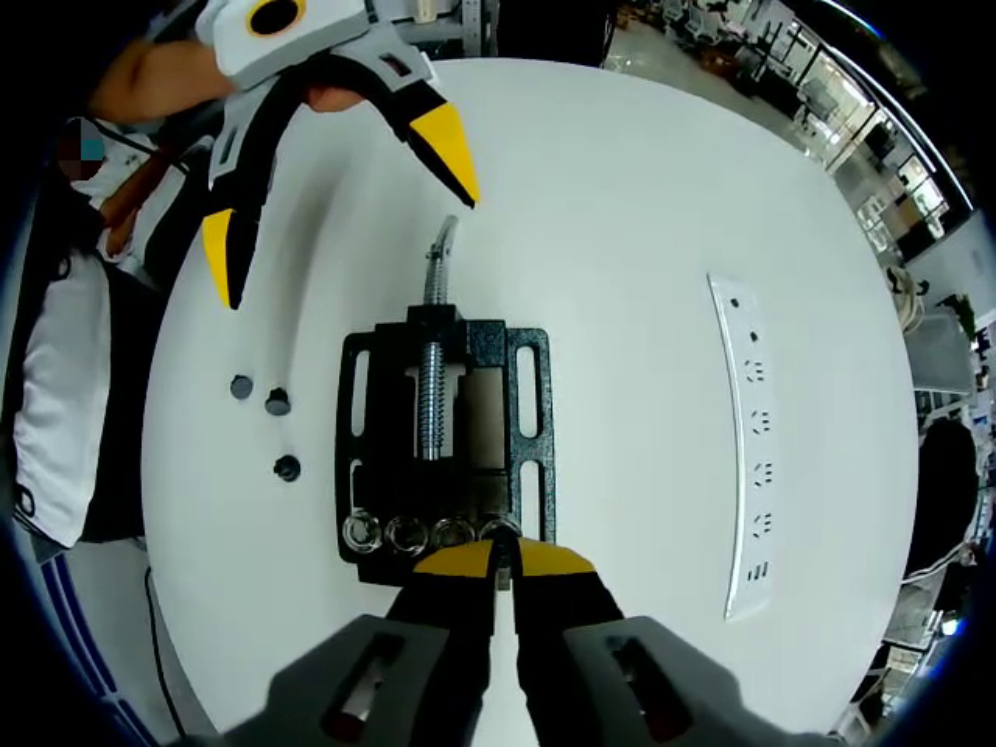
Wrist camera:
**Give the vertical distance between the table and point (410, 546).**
2.0 inches

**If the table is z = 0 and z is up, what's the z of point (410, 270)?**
0.0 inches

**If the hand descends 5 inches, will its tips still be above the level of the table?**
nope

